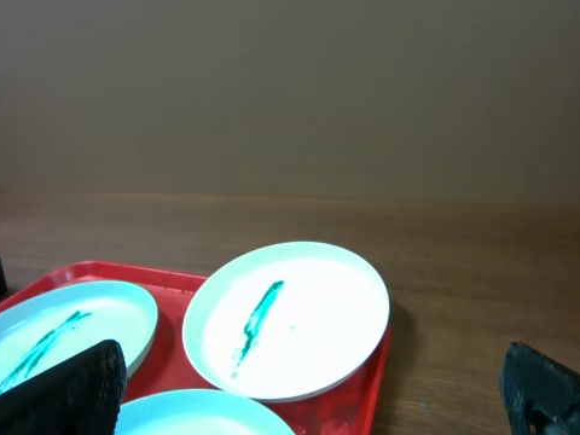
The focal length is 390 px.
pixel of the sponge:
No sponge in view.
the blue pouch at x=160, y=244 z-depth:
Not in frame.
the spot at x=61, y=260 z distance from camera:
54.7 cm.
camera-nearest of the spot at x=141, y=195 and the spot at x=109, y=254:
The spot at x=109, y=254.
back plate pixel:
x=286, y=317
